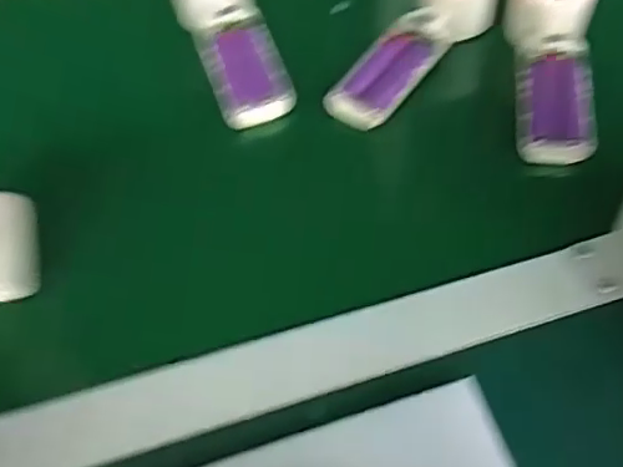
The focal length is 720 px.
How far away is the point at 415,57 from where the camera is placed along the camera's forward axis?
1.680 feet

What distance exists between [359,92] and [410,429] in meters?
0.25

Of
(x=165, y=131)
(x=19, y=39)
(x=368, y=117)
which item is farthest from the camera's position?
(x=165, y=131)

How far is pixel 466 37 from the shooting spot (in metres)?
0.55

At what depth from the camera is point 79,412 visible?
1.271ft

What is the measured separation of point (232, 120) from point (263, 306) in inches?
5.57

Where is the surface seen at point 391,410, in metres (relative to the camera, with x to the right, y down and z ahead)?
(0.041, 0.089, 0.363)

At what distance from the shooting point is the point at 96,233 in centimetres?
65.4

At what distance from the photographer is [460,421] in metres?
0.35

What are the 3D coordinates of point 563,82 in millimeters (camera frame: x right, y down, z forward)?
(172, -103, 480)

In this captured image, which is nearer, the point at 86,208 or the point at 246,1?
the point at 246,1

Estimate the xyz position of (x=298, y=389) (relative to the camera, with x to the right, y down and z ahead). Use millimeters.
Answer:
(-7, 90, 422)

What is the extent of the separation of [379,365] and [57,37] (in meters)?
0.40

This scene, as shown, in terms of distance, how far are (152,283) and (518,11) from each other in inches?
15.47

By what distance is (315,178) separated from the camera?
0.55 metres

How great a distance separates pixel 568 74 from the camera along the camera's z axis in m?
0.48

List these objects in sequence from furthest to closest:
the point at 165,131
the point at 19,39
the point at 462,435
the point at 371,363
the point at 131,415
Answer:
the point at 165,131
the point at 19,39
the point at 371,363
the point at 131,415
the point at 462,435

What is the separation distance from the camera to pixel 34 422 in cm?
38.7

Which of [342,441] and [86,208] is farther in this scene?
[86,208]

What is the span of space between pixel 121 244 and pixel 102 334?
0.272ft

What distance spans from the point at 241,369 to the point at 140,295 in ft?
0.88

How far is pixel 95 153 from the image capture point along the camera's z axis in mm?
651
